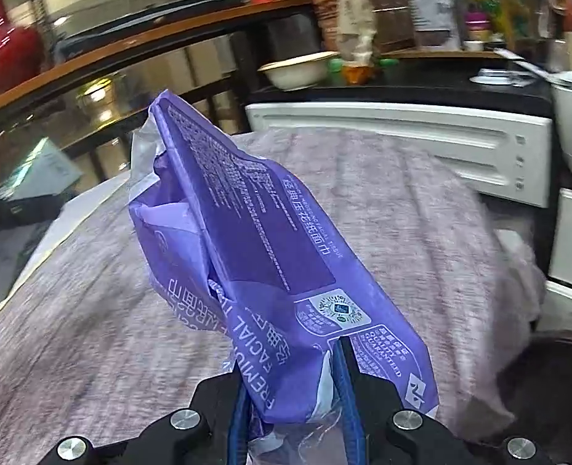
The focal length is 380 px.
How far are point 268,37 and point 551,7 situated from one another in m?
1.12

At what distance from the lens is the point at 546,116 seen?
447 millimetres

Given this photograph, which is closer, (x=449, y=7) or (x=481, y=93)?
(x=481, y=93)

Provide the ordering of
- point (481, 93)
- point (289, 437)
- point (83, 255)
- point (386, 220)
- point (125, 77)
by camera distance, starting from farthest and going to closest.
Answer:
point (125, 77)
point (481, 93)
point (83, 255)
point (386, 220)
point (289, 437)

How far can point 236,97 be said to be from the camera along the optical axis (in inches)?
64.93

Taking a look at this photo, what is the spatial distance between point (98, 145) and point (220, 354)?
1.41 meters

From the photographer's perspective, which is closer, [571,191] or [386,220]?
[386,220]

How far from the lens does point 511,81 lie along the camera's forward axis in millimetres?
535

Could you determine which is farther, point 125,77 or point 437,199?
point 125,77

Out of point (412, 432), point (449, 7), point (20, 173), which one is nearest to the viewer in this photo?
point (412, 432)

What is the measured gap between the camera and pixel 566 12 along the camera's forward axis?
0.54m

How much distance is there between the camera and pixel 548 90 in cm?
46.3

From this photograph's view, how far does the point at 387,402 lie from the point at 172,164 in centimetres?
11.1

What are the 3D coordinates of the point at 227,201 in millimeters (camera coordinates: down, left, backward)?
(-11, 20, -131)

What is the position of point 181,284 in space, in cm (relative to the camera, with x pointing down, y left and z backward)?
(1.9, 3.9, -13.6)

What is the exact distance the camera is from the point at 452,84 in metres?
0.59

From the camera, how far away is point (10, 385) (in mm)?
248

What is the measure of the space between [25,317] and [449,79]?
75.9 cm

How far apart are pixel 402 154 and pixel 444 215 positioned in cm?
16.2

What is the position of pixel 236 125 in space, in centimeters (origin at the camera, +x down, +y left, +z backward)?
(-49.9, 23.1, -171.7)

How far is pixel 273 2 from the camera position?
100.0cm

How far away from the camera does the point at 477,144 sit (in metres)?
0.56

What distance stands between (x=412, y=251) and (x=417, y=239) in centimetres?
1.7
